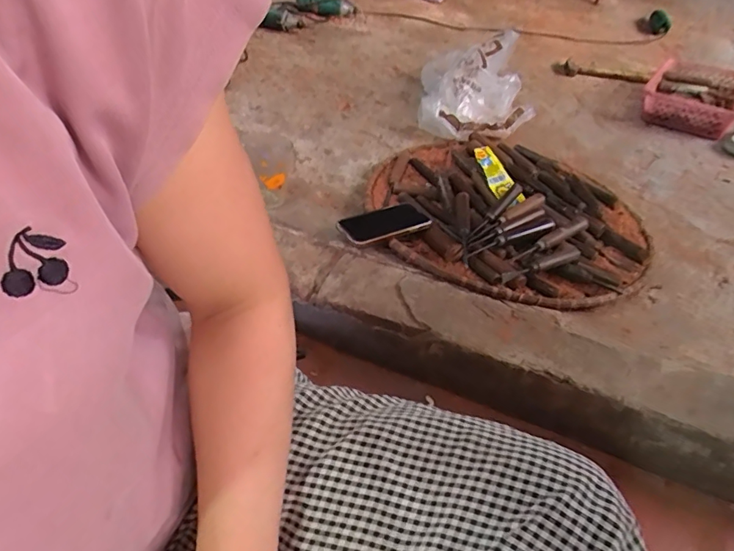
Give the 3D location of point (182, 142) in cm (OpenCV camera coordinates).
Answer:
(-8.0, -5.8, 21.0)

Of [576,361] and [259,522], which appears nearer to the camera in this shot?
[259,522]

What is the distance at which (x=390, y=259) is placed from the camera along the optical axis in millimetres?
726

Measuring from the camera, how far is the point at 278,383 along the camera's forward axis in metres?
0.323

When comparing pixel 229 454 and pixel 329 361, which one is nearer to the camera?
pixel 229 454

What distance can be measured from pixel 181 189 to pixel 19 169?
87 millimetres

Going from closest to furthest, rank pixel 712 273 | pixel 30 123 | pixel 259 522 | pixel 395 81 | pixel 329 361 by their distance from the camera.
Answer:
pixel 30 123 → pixel 259 522 → pixel 329 361 → pixel 712 273 → pixel 395 81

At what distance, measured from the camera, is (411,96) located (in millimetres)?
1222

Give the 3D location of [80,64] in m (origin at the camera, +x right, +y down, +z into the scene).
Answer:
(-0.092, -0.068, 0.155)

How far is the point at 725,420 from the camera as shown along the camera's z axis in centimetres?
59.0

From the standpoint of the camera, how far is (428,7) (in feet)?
5.447

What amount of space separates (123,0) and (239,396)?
23.1cm

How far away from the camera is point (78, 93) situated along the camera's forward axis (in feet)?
0.519

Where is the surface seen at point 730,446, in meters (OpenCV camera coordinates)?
(0.422, 0.199, 0.561)

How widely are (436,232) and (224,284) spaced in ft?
1.733

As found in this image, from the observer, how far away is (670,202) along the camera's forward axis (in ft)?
3.432

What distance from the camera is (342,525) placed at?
35.3cm

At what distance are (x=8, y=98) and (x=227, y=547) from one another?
26.7 cm

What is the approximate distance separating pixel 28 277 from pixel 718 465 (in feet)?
2.353

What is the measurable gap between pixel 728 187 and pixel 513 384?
92.1 centimetres

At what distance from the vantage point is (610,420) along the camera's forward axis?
1.956 ft

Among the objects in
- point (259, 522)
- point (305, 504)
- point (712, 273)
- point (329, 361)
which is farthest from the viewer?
point (712, 273)

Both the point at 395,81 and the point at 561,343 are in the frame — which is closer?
the point at 561,343
